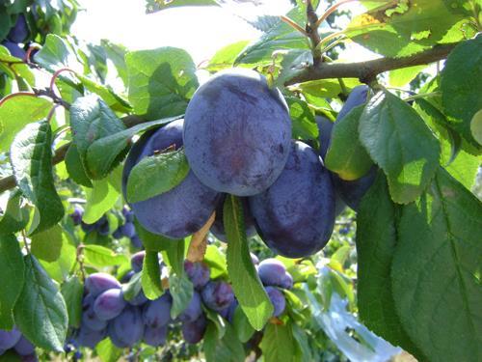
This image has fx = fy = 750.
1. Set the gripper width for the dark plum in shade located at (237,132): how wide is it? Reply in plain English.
4.0 cm wide.
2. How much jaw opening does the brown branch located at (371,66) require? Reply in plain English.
Close to 0.8 cm.
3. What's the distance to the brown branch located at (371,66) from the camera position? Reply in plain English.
32.2 cm or so.
